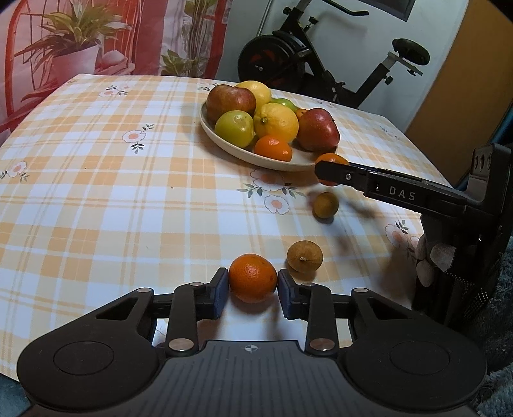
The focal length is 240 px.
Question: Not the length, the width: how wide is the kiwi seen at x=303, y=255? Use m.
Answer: 0.029 m.

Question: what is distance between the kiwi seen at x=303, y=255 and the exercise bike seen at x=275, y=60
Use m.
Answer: 1.400 m.

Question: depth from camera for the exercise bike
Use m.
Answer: 1.197 m.

